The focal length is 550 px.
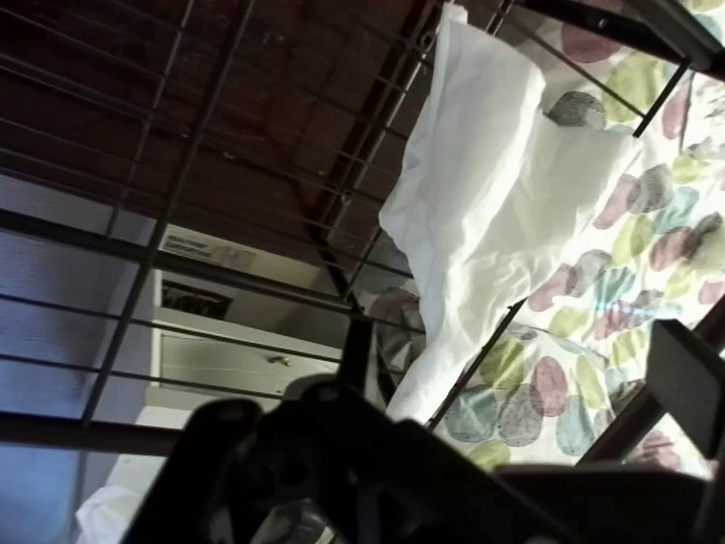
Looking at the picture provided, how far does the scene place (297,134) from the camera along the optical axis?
1.799 ft

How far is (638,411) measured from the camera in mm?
237

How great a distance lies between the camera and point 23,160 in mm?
482

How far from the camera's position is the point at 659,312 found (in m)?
1.514

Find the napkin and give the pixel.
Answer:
(485, 182)

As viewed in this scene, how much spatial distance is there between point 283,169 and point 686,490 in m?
0.506

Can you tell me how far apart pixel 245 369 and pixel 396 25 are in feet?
2.166

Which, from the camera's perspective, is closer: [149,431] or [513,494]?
[513,494]

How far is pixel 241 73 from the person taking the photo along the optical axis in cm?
50.9

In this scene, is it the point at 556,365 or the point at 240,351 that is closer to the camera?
the point at 240,351

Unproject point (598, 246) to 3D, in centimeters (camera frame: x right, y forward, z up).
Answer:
(58.5, 132.6, 6.3)

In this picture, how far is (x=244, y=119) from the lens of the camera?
52.6 centimetres

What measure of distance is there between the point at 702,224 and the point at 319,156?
1245mm

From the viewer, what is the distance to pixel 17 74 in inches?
17.71

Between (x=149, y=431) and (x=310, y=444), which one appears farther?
(x=149, y=431)

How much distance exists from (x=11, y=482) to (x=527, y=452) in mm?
1418

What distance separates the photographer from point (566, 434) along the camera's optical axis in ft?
3.957

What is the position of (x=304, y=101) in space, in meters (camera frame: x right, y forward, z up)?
(-0.054, 0.536, 0.162)
